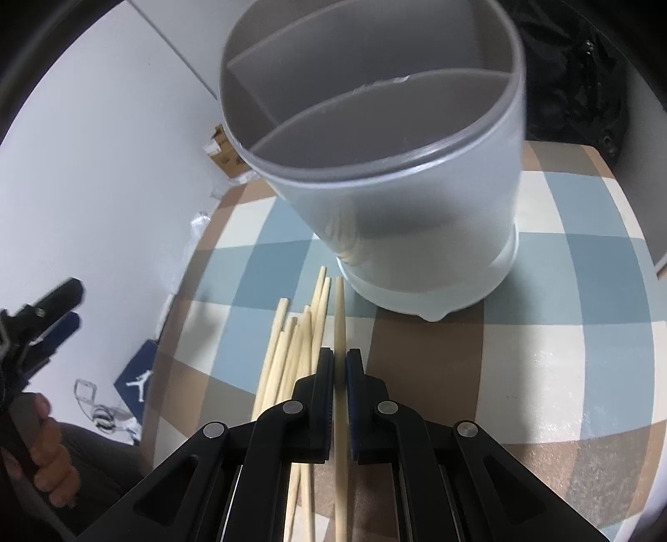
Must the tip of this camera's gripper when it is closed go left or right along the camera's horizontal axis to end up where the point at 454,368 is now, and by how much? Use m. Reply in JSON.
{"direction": "right", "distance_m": 0.057}

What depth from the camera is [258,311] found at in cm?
18.8

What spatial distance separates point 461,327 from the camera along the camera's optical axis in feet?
0.411

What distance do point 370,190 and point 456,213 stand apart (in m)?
0.026

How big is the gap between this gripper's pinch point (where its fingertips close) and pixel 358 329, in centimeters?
2.6

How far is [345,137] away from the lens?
0.203 feet

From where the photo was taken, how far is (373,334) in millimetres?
145

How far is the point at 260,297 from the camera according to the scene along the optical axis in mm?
194

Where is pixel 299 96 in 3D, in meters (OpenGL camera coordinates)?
(-0.017, 0.081, -0.085)

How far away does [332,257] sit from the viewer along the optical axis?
0.182m

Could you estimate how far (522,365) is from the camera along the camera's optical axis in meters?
0.102

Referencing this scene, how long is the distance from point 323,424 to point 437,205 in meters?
0.072

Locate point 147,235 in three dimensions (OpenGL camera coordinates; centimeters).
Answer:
(-72.4, 20.2, -75.0)

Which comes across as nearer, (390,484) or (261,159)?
(261,159)

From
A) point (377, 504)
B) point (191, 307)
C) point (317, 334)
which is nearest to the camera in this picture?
point (377, 504)

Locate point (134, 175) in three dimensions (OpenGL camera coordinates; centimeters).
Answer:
(-75.9, 42.1, -64.9)

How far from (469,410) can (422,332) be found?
49 millimetres

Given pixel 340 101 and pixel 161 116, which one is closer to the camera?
pixel 340 101

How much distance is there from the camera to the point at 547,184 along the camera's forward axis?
13.3cm

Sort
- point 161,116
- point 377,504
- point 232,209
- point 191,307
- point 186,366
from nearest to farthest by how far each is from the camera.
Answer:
point 377,504, point 186,366, point 191,307, point 232,209, point 161,116

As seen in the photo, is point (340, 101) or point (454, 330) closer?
point (340, 101)

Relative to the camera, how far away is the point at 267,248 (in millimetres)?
217

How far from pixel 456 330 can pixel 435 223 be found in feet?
0.259

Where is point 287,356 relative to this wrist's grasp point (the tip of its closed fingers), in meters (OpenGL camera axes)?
(-0.035, -0.006, -0.028)

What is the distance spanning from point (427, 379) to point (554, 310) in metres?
0.082

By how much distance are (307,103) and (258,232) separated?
0.160m

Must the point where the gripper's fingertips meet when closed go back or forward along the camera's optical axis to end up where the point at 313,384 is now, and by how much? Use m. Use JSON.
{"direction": "back", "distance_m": 0.035}
